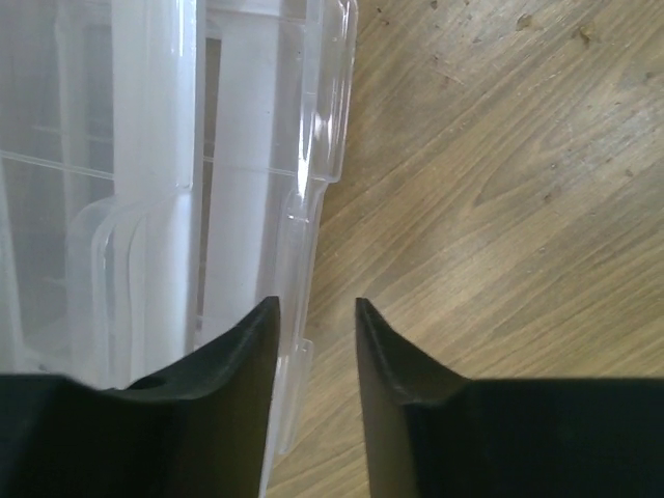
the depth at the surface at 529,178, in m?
~0.228 m
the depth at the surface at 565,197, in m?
~0.227 m
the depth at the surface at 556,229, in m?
~0.233 m
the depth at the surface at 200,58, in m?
~0.117 m
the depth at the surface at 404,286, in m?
~0.263 m
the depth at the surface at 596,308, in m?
~0.241 m
